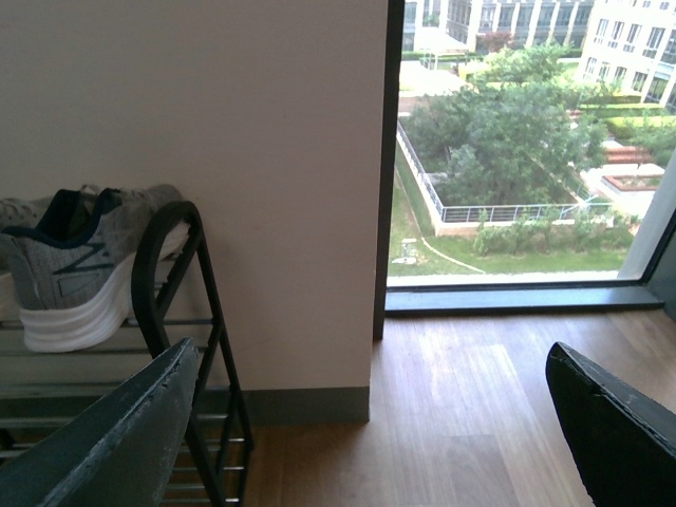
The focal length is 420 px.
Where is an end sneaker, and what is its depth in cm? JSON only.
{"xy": [71, 261], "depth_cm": 35.8}
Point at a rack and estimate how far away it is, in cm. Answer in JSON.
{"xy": [205, 454], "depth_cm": 52.3}
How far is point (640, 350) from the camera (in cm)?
103.6
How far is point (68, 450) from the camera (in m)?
0.064
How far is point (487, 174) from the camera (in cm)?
100.5
